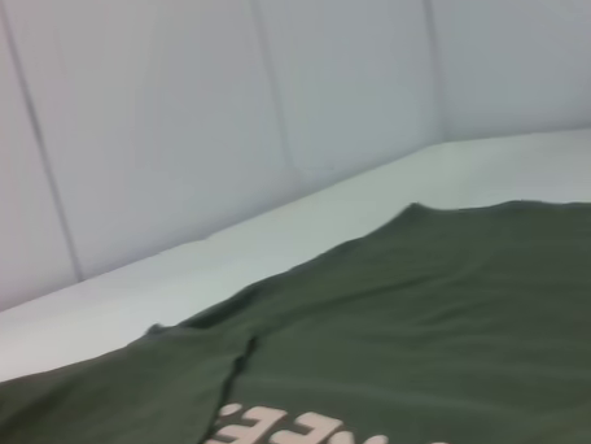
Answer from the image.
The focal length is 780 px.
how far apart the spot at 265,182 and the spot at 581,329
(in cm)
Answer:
74.5
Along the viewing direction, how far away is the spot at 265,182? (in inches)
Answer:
47.1
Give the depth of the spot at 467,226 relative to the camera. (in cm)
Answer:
83.1
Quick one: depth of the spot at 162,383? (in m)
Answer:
0.589
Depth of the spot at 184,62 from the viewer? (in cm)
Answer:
109.4
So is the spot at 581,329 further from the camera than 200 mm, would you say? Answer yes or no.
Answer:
Yes.
